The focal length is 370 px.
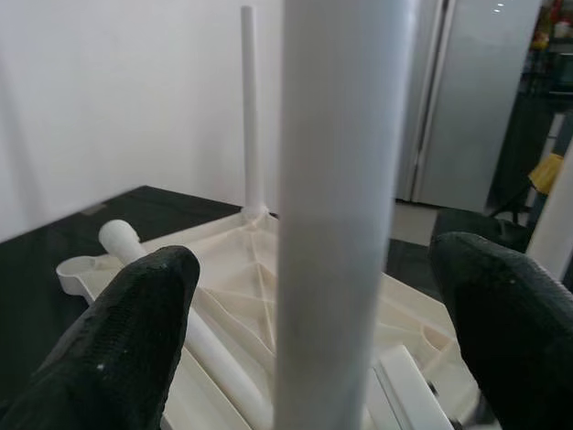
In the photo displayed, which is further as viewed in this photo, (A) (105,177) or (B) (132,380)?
(A) (105,177)

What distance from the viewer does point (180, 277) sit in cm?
8.8

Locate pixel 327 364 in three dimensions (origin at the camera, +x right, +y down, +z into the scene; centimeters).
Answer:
(1.0, 3.8, 9.5)

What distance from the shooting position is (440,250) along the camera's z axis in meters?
0.093

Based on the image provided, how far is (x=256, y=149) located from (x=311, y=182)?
1.934 ft

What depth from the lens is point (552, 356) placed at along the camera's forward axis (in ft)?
0.198

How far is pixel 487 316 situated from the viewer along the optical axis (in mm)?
74

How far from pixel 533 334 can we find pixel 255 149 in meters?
0.618

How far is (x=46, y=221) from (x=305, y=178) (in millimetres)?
773

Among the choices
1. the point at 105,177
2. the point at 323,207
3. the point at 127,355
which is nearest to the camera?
the point at 127,355

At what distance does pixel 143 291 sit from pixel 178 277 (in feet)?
0.042

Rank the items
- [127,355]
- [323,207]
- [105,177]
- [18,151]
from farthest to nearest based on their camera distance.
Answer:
1. [105,177]
2. [18,151]
3. [323,207]
4. [127,355]

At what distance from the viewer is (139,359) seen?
0.215 ft

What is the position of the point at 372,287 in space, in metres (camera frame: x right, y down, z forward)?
(0.021, 0.018, 0.092)

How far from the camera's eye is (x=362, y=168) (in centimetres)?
7.9

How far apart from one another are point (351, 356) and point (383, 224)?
3.5 cm

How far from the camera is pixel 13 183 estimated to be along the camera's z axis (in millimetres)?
635

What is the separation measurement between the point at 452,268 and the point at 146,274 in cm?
6.9

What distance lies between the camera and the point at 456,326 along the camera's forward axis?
85mm

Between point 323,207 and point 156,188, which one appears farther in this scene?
point 156,188

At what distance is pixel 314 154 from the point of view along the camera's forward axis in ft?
0.262

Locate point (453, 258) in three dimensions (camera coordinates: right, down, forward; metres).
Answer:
(0.040, 0.010, 0.088)
